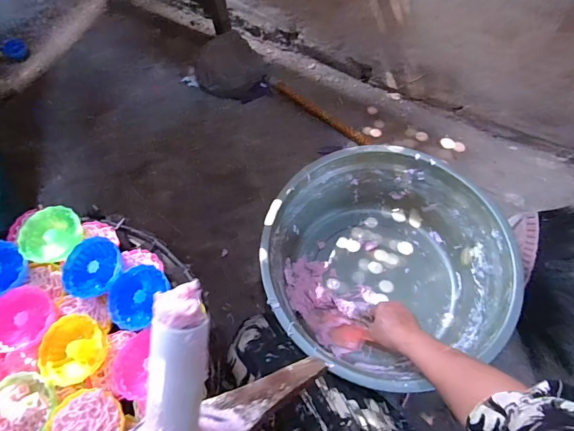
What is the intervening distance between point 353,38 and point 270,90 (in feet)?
0.782

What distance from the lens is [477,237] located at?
0.707m

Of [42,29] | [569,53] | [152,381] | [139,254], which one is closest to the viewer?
[152,381]

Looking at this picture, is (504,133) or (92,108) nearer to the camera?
(504,133)

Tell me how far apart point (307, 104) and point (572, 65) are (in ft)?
1.770

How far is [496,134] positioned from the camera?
879 millimetres

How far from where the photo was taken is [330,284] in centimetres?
78.4

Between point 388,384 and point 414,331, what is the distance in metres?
0.083

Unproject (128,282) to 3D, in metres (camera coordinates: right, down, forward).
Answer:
(-0.157, 0.066, 0.380)

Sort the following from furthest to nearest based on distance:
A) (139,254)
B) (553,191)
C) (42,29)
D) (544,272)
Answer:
(42,29) → (553,191) → (544,272) → (139,254)

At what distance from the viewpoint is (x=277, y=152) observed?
0.930 meters

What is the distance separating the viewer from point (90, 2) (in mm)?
1183

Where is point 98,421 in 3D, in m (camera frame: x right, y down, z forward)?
(-0.157, 0.171, 0.320)

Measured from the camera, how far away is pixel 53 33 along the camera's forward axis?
3.890 ft

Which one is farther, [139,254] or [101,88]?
[101,88]

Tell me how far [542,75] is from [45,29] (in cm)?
133.5

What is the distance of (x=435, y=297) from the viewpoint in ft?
2.518

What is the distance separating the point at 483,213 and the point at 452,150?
30.2cm

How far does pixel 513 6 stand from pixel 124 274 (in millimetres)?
743

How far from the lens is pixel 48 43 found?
3.841 feet

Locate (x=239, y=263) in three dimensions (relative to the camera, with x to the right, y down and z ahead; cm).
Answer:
(-9.8, 9.9, 80.0)

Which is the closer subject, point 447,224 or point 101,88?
point 447,224

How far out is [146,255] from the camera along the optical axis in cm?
40.7
